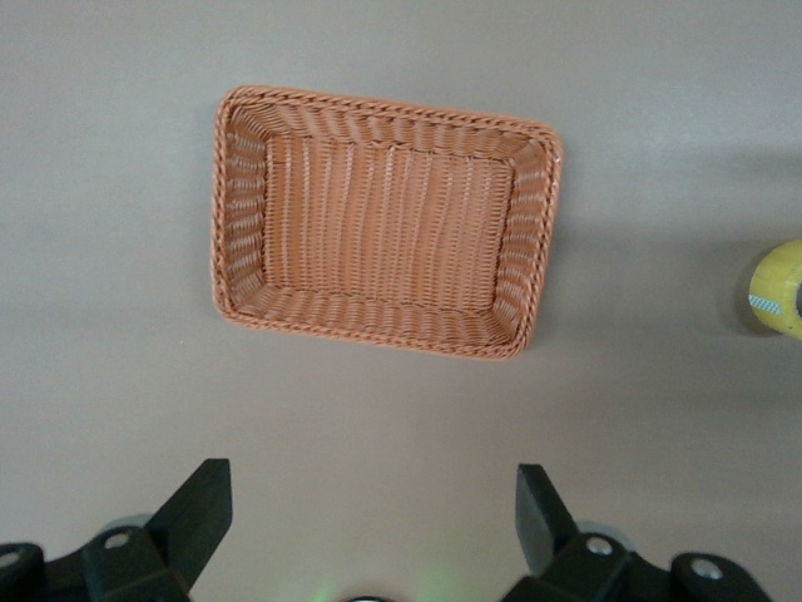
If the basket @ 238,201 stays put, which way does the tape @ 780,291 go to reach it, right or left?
left
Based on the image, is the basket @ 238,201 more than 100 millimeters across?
yes
